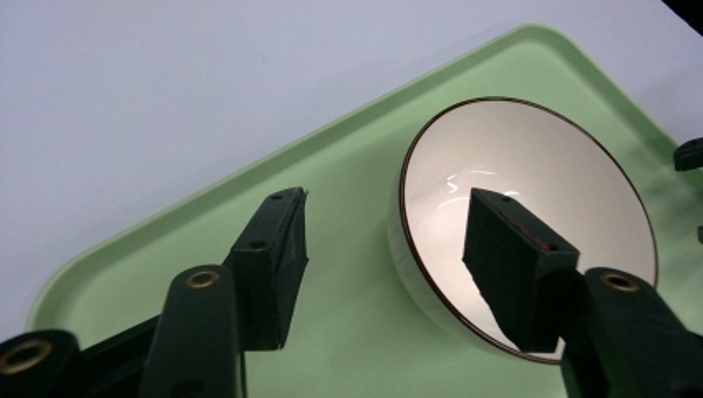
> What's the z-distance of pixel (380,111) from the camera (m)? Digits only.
0.261
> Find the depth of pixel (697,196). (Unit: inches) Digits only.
11.9
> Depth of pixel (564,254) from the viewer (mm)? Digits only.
72
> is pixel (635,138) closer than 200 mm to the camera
No
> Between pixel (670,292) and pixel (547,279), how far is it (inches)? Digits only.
10.9
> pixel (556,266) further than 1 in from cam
Yes
